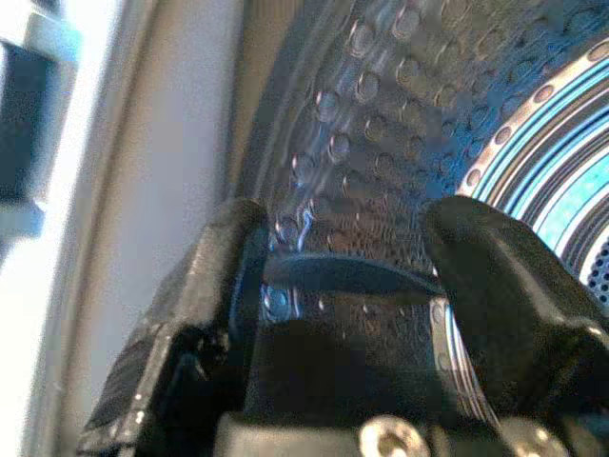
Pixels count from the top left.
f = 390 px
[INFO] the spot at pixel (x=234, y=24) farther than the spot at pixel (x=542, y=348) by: 6 in.
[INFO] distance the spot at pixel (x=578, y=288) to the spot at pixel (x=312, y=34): 10 in.
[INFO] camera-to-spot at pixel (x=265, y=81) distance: 10 in.
